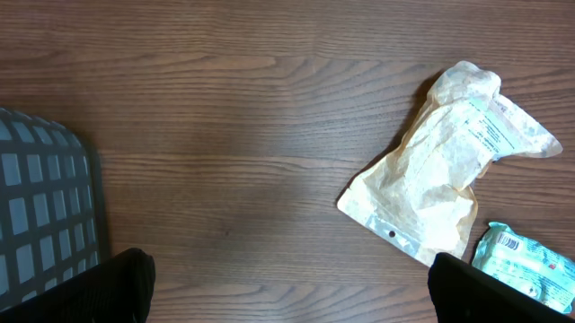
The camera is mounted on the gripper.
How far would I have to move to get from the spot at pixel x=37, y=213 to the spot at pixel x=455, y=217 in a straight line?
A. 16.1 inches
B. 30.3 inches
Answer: A
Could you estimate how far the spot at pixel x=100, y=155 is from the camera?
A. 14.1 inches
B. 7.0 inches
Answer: A
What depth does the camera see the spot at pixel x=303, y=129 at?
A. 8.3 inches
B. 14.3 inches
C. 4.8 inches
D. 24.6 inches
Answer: B
